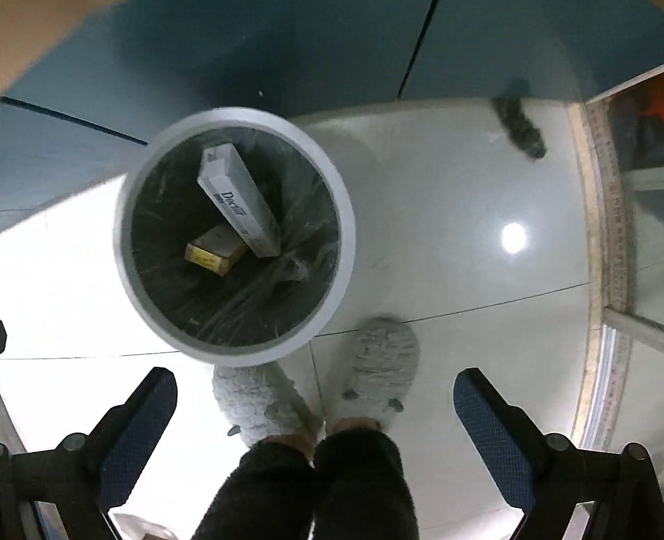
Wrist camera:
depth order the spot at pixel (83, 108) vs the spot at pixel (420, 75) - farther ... The spot at pixel (420, 75)
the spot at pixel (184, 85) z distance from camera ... 26.0 centimetres
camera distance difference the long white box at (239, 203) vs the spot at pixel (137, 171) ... 7.8 centimetres
